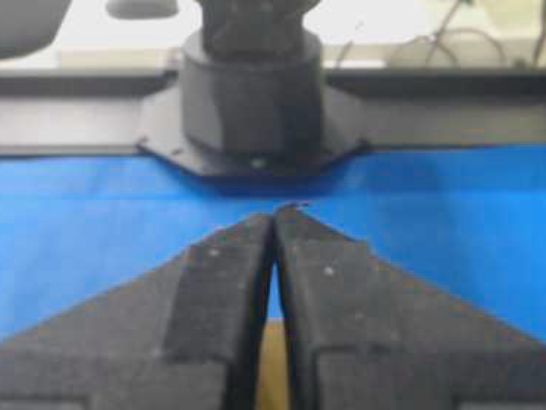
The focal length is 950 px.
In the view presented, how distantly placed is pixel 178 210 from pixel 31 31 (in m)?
1.143

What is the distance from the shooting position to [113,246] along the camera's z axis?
1.843ft

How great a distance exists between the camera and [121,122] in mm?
719

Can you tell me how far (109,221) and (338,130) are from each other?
178 mm

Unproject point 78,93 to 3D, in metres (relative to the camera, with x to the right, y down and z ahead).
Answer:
(-0.158, -0.091, 0.772)

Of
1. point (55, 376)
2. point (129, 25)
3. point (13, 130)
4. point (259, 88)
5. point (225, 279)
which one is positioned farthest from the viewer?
point (129, 25)

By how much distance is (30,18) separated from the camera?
1.648m

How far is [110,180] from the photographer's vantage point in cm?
63.1

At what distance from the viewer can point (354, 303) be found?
0.345 feet

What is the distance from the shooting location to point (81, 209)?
0.599m

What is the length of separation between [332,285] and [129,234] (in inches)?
18.54

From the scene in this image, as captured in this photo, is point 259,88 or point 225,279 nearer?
point 225,279

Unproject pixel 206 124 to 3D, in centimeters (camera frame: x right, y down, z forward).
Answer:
(-4.4, -5.3, 63.1)

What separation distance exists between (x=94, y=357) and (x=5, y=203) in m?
0.537

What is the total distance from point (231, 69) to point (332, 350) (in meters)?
0.515

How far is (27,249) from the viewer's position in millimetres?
558

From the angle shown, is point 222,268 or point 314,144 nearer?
point 222,268

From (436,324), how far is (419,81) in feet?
2.186

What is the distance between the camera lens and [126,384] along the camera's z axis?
0.277 ft

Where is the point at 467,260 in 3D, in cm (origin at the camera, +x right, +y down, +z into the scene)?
(10.9, 3.1, 53.7)

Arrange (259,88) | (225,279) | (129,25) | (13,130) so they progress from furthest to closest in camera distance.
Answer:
(129,25) > (13,130) > (259,88) > (225,279)

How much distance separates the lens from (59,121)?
2.377 ft

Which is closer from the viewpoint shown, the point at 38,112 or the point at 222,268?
the point at 222,268
